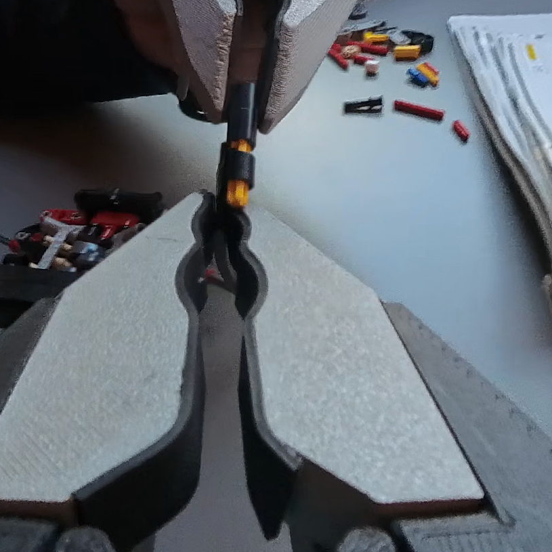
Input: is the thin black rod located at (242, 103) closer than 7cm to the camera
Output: nope
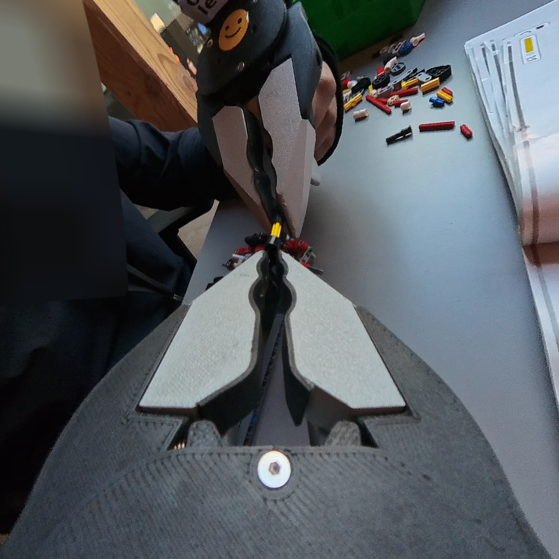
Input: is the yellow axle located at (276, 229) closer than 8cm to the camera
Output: nope
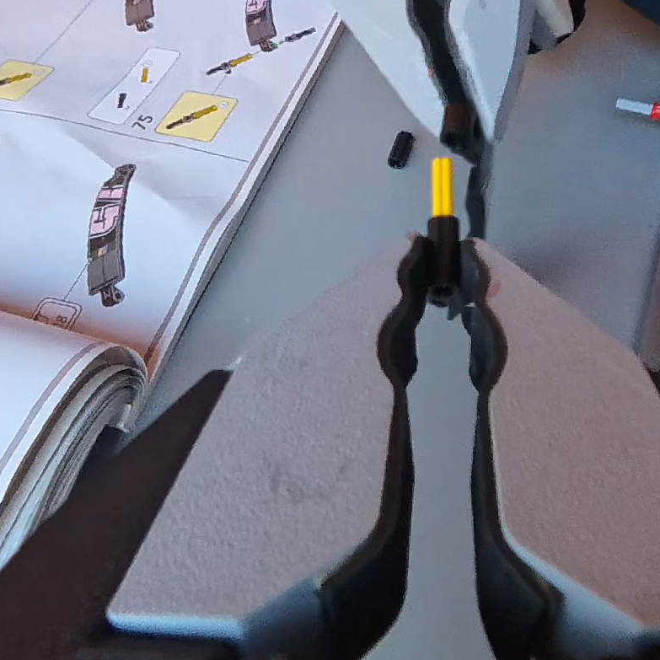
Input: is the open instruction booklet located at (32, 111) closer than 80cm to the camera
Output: yep
